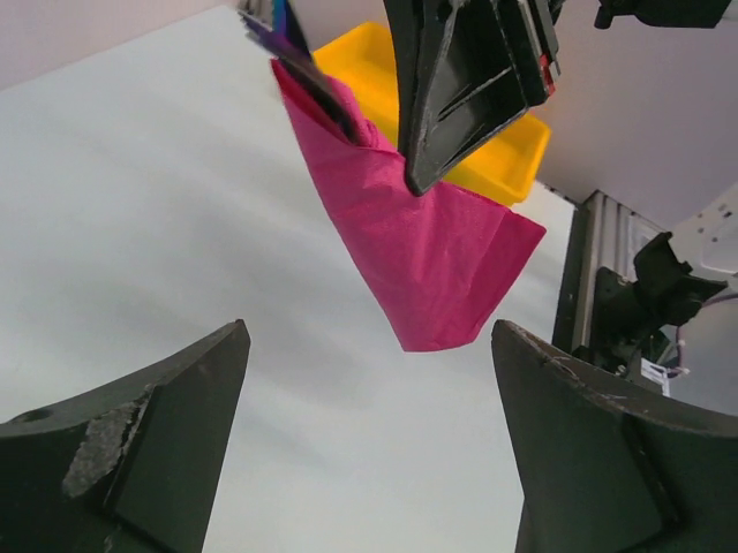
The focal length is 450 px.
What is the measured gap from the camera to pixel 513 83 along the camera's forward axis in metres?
0.229

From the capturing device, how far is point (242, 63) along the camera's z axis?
69.6 cm

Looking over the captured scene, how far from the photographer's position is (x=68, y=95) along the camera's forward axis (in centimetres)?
53.6

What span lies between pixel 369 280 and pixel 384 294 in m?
0.010

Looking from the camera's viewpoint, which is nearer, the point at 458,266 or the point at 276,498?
the point at 458,266

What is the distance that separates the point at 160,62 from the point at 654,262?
69.7 cm

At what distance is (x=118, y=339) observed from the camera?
1.276 ft

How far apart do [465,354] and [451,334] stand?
28.4 centimetres

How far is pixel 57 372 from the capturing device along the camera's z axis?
35.8 centimetres

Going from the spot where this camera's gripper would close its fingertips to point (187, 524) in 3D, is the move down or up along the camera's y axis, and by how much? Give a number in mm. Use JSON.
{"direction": "down", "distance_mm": 39}

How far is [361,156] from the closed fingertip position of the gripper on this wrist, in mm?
84

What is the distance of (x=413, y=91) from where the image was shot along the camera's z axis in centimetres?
21.7

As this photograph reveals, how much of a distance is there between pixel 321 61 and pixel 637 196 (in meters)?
0.599

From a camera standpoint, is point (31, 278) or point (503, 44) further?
point (31, 278)

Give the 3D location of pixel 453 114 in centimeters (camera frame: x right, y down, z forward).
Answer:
(4.0, -8.2, 22.2)

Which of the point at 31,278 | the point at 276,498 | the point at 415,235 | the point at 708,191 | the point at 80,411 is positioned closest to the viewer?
the point at 80,411

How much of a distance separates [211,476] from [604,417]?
9.6 centimetres

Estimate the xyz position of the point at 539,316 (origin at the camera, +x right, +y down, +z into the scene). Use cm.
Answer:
(21.6, 4.7, 58.6)

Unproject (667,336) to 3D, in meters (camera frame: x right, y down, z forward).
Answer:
(0.403, 0.078, 0.612)

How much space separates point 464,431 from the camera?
0.448 meters

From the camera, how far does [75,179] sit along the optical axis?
47.0 centimetres

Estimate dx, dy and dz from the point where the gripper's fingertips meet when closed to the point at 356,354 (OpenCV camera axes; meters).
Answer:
(-0.015, 0.058, 0.308)

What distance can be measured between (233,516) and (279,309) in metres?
0.193

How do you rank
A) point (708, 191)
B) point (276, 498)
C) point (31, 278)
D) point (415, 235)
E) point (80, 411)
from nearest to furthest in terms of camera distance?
point (80, 411) < point (415, 235) < point (276, 498) < point (31, 278) < point (708, 191)

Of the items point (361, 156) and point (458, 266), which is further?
point (458, 266)

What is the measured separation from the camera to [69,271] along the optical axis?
1.345ft

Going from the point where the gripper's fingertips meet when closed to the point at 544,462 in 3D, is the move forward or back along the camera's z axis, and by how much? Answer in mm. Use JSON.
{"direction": "back", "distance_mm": 44}
